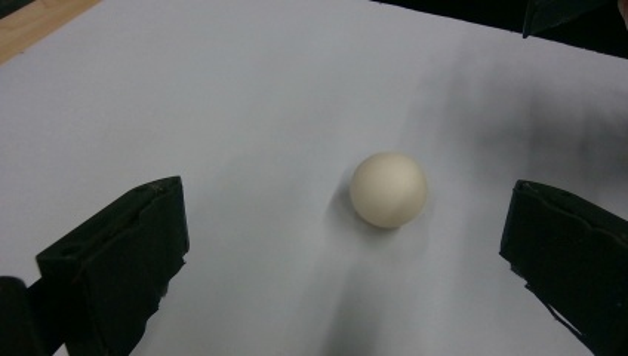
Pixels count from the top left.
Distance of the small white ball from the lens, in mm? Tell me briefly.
The small white ball sits about 157 millimetres away.
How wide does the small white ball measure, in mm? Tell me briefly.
Around 39 millimetres across.
